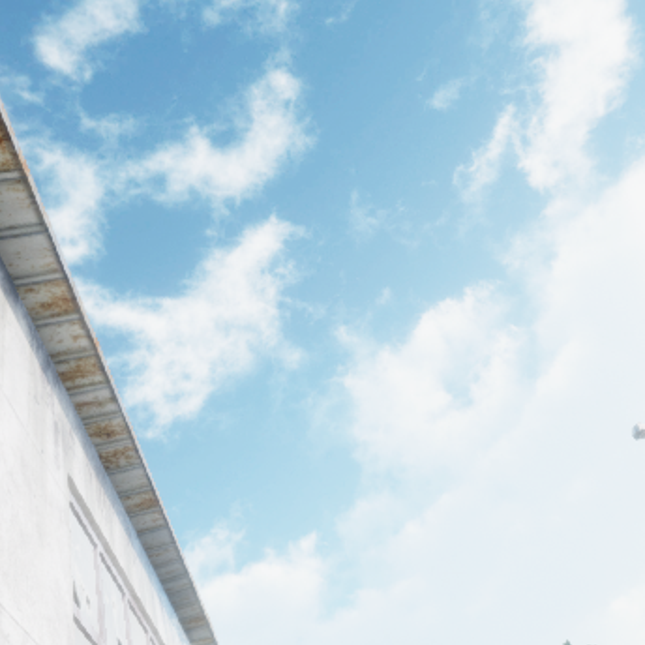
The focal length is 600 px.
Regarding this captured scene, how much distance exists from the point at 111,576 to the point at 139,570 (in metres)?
1.24

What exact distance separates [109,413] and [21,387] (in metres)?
1.90

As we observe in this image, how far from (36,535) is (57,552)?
0.43 meters

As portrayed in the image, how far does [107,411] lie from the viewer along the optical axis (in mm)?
6482

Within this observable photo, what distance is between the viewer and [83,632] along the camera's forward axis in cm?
509

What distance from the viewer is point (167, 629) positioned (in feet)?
29.1

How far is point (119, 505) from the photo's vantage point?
7472 mm

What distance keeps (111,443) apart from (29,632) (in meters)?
3.26

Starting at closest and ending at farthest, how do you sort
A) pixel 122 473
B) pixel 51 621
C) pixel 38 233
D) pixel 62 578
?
pixel 51 621
pixel 62 578
pixel 38 233
pixel 122 473

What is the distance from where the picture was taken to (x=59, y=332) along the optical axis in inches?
221

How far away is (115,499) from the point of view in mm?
7320

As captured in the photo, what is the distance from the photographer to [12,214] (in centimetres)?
472

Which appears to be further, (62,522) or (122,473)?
(122,473)

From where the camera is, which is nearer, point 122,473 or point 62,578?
point 62,578

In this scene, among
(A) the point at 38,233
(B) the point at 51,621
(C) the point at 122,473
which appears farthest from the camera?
(C) the point at 122,473

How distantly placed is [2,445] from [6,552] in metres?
0.66

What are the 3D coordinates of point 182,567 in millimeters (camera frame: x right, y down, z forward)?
(-1932, 3409, 9092)

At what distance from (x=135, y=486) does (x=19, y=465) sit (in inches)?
135

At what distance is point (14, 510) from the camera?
390 cm

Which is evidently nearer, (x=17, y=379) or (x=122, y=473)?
(x=17, y=379)

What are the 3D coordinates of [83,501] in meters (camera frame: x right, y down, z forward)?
(-2.13, 1.57, 5.79)

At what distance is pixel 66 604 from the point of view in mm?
4501

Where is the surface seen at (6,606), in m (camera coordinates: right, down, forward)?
(-1.64, 1.46, 3.45)
